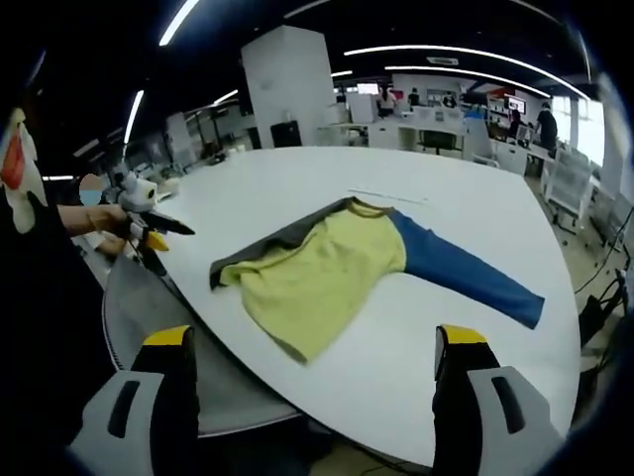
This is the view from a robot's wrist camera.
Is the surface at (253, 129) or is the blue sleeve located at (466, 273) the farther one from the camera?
the surface at (253, 129)
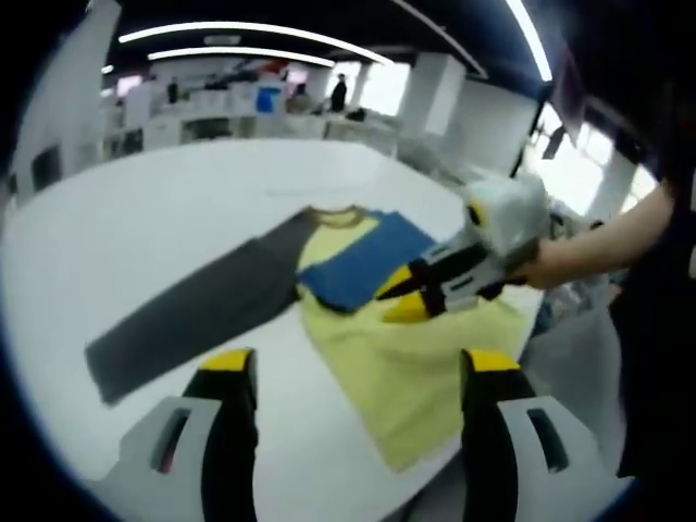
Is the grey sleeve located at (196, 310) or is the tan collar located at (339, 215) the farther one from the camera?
the tan collar
